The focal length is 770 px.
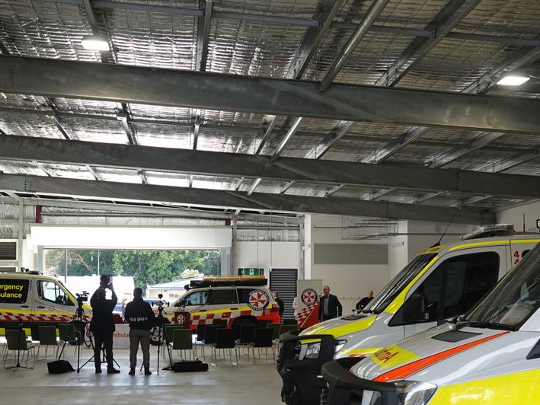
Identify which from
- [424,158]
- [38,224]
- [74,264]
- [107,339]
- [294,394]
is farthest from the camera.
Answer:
[74,264]

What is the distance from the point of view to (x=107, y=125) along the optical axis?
562 inches

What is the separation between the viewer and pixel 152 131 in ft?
48.2

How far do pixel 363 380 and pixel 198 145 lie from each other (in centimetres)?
1177

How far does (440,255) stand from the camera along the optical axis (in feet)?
26.0

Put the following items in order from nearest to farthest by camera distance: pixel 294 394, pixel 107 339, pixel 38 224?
pixel 294 394
pixel 107 339
pixel 38 224

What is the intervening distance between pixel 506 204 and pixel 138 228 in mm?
12996

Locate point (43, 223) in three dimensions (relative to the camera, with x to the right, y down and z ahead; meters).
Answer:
(-8.13, 0.75, 27.40)

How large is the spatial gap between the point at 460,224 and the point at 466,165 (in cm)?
775

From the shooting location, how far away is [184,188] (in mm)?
21384

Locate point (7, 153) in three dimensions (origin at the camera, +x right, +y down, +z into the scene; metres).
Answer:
(-5.16, -0.97, 15.02)

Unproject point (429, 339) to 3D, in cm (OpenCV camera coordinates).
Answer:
(96, 83, 469)

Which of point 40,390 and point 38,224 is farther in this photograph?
point 38,224

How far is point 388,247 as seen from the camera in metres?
25.8

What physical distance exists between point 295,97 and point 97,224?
1873 centimetres

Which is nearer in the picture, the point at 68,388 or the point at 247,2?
the point at 247,2

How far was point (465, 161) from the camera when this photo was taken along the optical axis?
1635 centimetres

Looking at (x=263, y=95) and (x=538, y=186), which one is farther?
(x=538, y=186)

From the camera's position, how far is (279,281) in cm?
2893

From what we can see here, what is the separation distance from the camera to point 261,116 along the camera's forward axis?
13313 mm

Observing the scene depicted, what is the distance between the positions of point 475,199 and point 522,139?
27.9ft

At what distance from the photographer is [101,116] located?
13.6 metres

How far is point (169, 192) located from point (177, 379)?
908 centimetres
